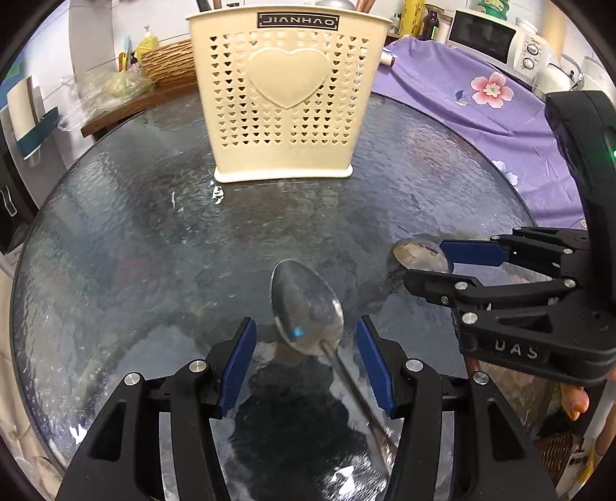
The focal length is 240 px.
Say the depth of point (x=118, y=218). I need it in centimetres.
17.3
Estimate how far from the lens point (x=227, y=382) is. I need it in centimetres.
6.9
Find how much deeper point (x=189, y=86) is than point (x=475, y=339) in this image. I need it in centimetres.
39.4
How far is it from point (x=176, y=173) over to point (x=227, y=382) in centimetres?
22.5
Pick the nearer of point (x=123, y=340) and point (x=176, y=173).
point (x=123, y=340)
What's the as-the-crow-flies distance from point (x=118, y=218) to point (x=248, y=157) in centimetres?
14.2
